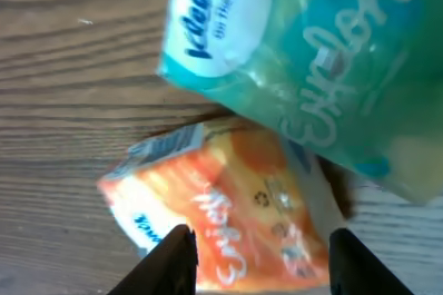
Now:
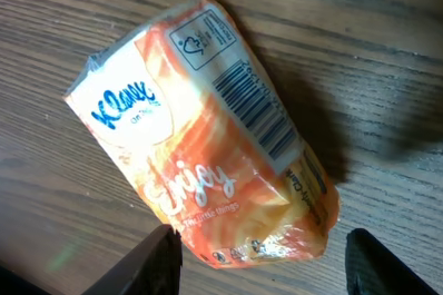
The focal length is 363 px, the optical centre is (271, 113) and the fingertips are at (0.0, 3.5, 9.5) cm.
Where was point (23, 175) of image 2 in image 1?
[16, 291]
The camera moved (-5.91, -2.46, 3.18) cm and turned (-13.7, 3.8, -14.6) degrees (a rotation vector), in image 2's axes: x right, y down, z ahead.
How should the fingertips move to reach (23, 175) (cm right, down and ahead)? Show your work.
In image 1: (16, 291)
Lens distortion: small
Corrected for the turn = (16, 291) rotated by (13.7, -3.8, 14.6) degrees = (-30, 130)
Shift in x = -30 - 23 = -53 px
Pixels from centre = -30 - 271 = -301 px
Depth = (focal length × move right - pixels from centre × move ahead) / shift = (363 × (-5.91) - (-301) × 3.18) / (-53) = (-2145.33 - (-957.18)) / (-53) = -1188.15 / (-53) = 22.4 cm
Right of the camera ≈ -15.5 cm
Down from the camera ≈ 3.9 cm
Offset = (right, down, depth) - fingertips = (-15.5, 3.9, 22.4) - (0.0, 3.5, 9.5) = (-15.5, 0.4, 12.9) cm
Between the fingers? no
